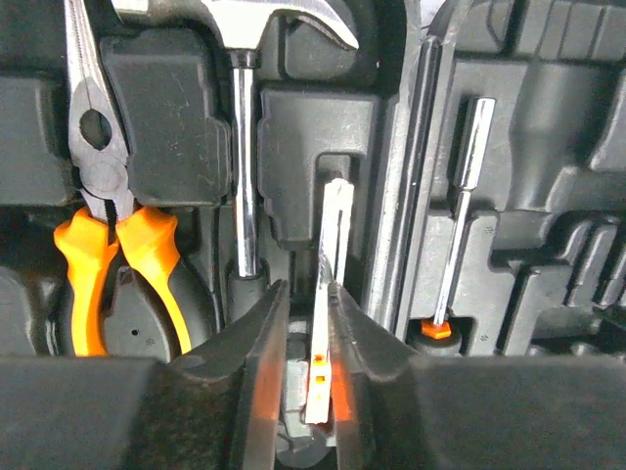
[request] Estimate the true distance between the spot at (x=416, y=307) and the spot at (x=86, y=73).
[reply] 14.9 centimetres
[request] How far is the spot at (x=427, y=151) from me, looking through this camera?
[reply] 13.4 centimetres
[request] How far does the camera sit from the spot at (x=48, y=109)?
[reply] 11.3 centimetres
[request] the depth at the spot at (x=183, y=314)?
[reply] 14.8 centimetres
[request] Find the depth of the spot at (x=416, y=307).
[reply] 16.7 centimetres
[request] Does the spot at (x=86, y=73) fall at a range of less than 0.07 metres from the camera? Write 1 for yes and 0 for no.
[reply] 0
